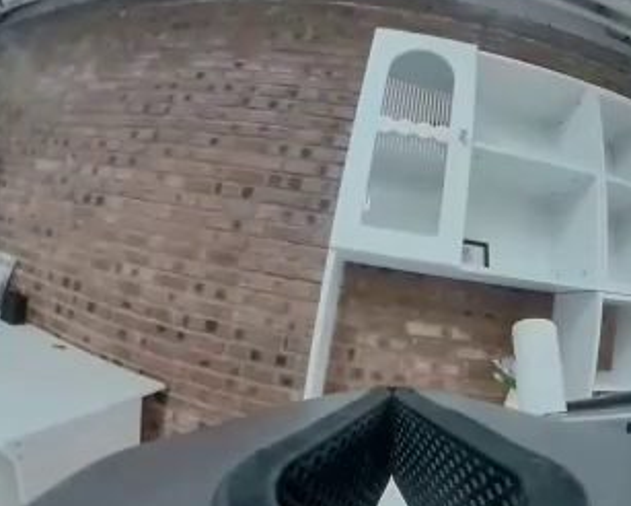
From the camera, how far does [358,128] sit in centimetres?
71.4

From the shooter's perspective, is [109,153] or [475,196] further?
[109,153]

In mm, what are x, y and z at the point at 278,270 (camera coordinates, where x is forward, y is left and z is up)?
(1028, 121, -57)

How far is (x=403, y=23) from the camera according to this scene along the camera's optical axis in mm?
1088

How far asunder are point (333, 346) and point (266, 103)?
2.969 ft

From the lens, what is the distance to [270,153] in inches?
42.81

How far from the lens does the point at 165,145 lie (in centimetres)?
116.4

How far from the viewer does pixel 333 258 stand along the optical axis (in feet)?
2.296

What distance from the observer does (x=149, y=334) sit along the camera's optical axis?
107.4cm

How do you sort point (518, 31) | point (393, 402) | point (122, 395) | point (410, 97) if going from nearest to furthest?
1. point (393, 402)
2. point (410, 97)
3. point (122, 395)
4. point (518, 31)

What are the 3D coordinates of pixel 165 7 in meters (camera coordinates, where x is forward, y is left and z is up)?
(1.306, 0.833, 1.219)

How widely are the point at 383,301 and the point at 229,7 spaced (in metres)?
1.480

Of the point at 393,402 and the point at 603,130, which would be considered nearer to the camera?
the point at 393,402

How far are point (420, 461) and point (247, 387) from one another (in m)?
1.017

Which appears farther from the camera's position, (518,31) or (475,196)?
(518,31)

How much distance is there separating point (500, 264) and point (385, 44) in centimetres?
74.3

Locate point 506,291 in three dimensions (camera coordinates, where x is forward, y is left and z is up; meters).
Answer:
(0.893, -0.623, -0.136)

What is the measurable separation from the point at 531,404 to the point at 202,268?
3.439ft

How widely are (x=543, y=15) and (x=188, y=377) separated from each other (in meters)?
2.167

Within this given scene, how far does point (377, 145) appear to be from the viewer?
27.71 inches

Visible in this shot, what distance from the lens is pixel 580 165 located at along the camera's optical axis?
0.679 meters

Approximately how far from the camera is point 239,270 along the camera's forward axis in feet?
3.439

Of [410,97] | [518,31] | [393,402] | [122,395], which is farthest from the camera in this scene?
[518,31]
